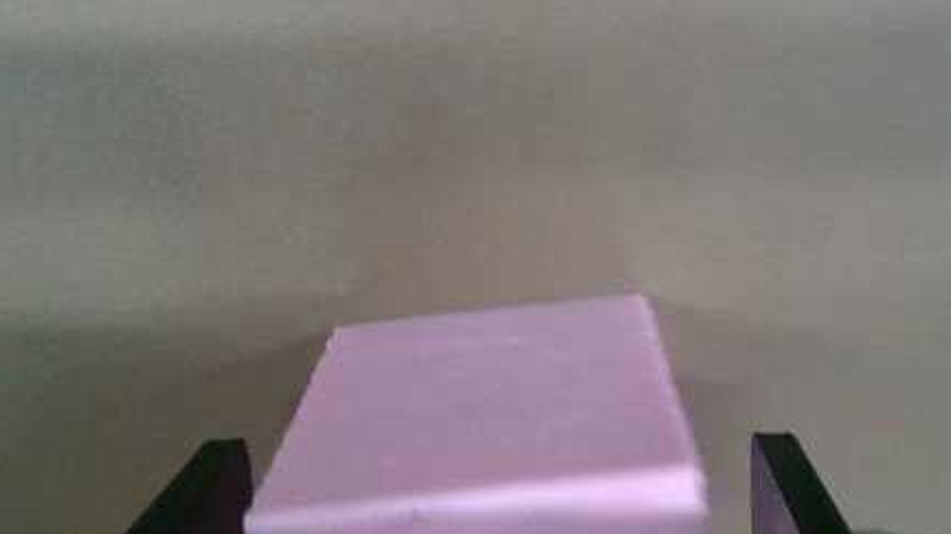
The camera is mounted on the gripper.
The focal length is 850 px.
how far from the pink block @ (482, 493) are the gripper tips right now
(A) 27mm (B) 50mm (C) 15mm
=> B
